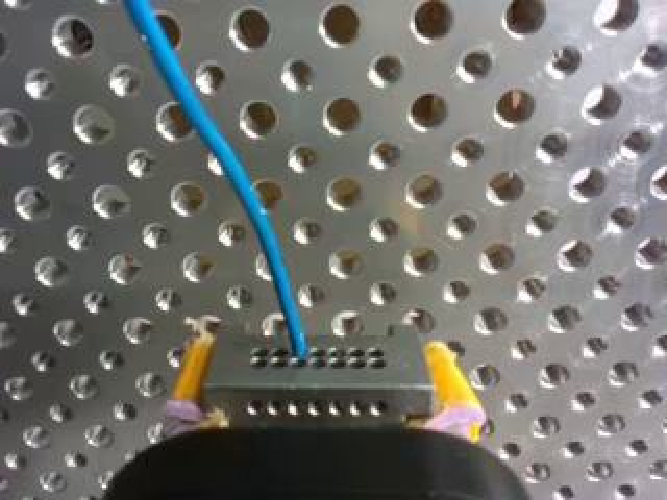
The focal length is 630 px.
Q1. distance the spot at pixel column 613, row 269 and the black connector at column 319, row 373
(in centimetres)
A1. 10.3 cm

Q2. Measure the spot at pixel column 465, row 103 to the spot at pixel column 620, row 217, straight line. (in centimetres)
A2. 5.3 cm

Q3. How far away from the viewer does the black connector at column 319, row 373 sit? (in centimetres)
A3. 10.6 cm

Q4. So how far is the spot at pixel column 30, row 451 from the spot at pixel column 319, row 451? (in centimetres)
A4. 16.4 cm

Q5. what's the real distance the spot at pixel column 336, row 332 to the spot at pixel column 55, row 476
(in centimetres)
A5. 11.3 cm

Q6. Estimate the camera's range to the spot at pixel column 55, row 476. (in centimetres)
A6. 20.9 cm

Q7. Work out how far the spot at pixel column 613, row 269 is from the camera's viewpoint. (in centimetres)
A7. 17.1 cm

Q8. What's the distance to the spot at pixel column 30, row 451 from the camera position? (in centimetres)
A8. 20.0 cm

